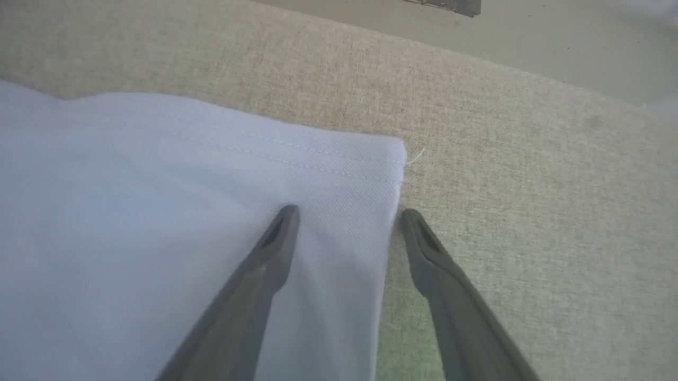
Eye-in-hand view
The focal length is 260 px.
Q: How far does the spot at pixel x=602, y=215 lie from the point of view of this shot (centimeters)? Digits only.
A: 12.3
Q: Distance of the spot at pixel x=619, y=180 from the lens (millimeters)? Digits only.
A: 128
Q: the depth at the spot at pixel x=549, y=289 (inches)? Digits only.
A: 4.5
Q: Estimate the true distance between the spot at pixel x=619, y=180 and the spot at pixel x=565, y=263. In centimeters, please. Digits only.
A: 5.7
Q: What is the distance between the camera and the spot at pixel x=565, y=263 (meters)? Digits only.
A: 0.117
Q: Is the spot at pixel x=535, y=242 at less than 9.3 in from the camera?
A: Yes.
